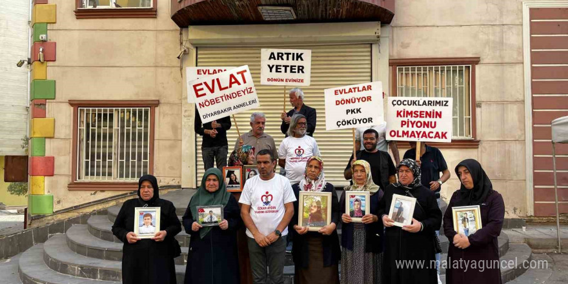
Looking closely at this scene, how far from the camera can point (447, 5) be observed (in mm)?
10930

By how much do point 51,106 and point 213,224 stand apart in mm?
7704

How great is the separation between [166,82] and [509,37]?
763 cm

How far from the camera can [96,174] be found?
1158cm

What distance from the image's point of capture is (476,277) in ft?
15.9

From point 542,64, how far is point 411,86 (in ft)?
9.08

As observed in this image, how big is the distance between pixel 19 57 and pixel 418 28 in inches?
1023

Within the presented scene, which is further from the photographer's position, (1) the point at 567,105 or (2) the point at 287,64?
(1) the point at 567,105

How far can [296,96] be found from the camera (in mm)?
7520

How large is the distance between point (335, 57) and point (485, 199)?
6885 mm

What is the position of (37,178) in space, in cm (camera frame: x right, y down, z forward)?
(-561, 83, 1138)

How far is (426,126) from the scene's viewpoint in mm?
6527

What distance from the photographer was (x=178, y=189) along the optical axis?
36.9 feet

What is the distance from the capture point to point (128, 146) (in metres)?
11.6

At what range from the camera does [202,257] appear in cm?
555

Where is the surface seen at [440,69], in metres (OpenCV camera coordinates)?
(3.45, -1.60, 11.05)

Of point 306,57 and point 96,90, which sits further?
point 96,90

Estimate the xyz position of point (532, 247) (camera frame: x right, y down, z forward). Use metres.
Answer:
(4.51, 1.91, 9.08)

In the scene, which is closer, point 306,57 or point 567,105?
point 306,57

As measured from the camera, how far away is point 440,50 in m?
10.9

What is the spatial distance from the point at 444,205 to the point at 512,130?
3126 millimetres
